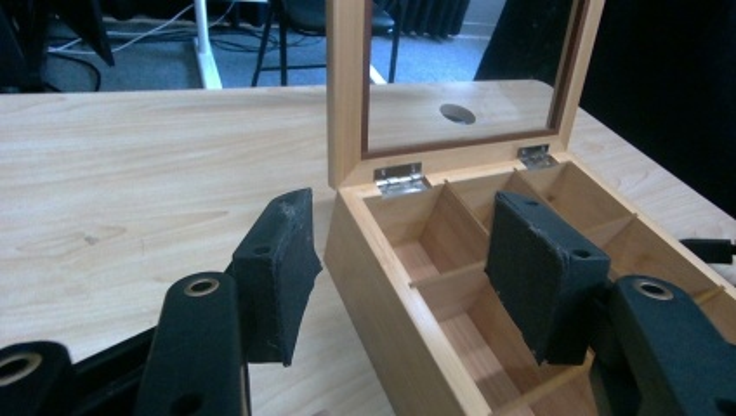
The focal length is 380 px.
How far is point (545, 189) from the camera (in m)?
0.334
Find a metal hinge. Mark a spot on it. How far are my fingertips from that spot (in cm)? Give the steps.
Where the fingertips would meet: pixel (400, 233), depth ~ 11.4 cm
Metal hinge: pixel (400, 179), depth ~ 26.1 cm
Ahead = object depth - fingertip depth = 26.1 - 11.4 = 14.7 cm
Right of the fingertips ~ 1.2 cm
Down from the fingertips ~ -2.8 cm
Straight-line distance = sqrt(ahead**2 + right**2 + down**2) = sqrt(14.7**2 + 1.2**2 + (-2.8)**2) = 15.0 cm
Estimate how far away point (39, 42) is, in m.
1.313
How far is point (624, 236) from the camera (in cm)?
29.5
